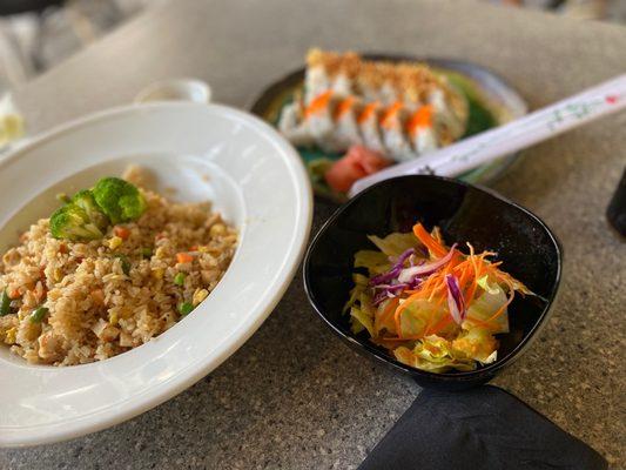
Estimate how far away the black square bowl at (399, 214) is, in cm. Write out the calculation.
Opposite edges: (326, 220), (538, 331)
Real span ≈ 14.2 cm
Apparent span = √((538 − 326)² + (331 − 220)²) = 239 px
Focal length ≈ 460 px
Distance = focal length × real span / apparent span = 460 × 14.2 / 239 = 27.3 cm
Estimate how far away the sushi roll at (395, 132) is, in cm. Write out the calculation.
Opposite edges: (391, 104), (401, 162)
Real span ≈ 5.2 cm
Apparent span = √((401 − 391)² + (162 − 104)²) = 59 px
Distance = focal length × real span / apparent span = 460 × 5.2 / 59 = 40.5 cm
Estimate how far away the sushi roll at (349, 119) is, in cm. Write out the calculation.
Opposite edges: (344, 96), (350, 147)
Real span ≈ 4.8 cm
Apparent span = √((350 − 344)² + (147 − 96)²) = 51 px
Distance = focal length × real span / apparent span = 460 × 4.8 / 51 = 43.3 cm
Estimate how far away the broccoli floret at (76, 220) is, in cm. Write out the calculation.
Opposite edges: (50, 231), (103, 231)
Real span ≈ 3.4 cm
Apparent span = 103 − 50 = 53 px
Distance = focal length × real span / apparent span = 460 × 3.4 / 53 = 29.5 cm
